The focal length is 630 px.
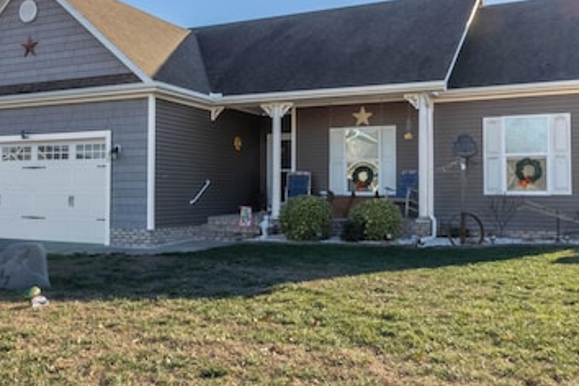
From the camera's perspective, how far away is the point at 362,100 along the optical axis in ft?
46.8

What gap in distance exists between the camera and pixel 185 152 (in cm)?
1377

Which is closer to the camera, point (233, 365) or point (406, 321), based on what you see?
point (233, 365)

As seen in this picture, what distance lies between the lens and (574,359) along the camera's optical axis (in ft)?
16.5

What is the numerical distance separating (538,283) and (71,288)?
578cm

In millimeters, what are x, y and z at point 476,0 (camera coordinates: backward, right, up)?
(-16121, 4657, 4831)

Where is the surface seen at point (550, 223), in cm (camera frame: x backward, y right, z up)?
(-1353, 525, -59)

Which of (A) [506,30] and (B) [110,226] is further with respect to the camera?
(A) [506,30]

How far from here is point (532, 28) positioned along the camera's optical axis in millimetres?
15203

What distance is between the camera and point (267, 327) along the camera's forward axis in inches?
230

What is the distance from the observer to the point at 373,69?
45.5 feet

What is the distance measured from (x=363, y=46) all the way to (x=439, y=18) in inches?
78.7

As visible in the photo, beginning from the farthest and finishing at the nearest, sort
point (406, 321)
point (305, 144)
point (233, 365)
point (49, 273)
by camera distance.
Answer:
point (305, 144)
point (49, 273)
point (406, 321)
point (233, 365)

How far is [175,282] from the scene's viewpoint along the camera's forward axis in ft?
27.0

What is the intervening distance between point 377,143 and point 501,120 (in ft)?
8.78

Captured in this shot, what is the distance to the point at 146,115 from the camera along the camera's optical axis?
41.7 ft

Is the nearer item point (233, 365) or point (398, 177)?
point (233, 365)

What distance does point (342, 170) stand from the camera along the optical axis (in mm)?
15129

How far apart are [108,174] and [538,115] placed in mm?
9064

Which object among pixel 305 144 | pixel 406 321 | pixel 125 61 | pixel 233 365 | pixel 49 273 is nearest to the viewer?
pixel 233 365

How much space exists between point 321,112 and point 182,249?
204 inches

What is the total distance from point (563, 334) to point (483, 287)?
2286 mm

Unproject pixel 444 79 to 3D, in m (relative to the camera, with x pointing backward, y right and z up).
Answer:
(-12.80, 3.04, 2.27)
